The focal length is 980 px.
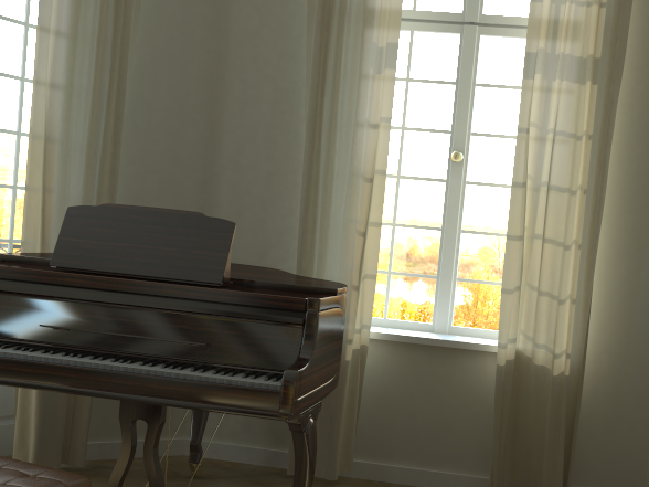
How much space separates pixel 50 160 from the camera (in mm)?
5129

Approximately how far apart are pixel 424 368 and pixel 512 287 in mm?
715

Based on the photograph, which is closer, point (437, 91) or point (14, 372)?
point (14, 372)

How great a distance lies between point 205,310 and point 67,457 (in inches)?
81.5

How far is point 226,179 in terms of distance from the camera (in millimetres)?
5824

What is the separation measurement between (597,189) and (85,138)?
274 centimetres

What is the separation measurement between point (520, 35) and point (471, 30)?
0.94 ft

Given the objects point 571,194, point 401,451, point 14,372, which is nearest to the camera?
point 14,372

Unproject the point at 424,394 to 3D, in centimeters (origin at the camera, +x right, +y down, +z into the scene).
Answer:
(57, 86, 554)

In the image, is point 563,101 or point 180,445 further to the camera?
point 180,445

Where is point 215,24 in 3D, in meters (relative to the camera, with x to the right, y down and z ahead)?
(-0.62, -1.26, 5.83)

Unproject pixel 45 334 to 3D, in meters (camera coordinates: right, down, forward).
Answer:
(-1.08, 0.36, 3.92)

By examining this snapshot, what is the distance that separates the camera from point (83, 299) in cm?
390

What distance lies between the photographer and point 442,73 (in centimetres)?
584

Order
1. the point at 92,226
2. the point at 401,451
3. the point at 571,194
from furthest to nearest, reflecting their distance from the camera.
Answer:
the point at 401,451 → the point at 571,194 → the point at 92,226

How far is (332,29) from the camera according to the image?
5529 mm

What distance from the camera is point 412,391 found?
555 centimetres

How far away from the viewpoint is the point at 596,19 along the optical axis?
17.0ft

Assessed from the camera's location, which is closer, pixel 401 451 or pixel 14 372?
pixel 14 372

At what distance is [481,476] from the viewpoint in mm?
5455

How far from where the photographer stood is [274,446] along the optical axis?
5.75 metres

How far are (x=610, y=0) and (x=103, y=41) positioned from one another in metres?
2.68

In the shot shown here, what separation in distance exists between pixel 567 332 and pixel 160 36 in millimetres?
2801
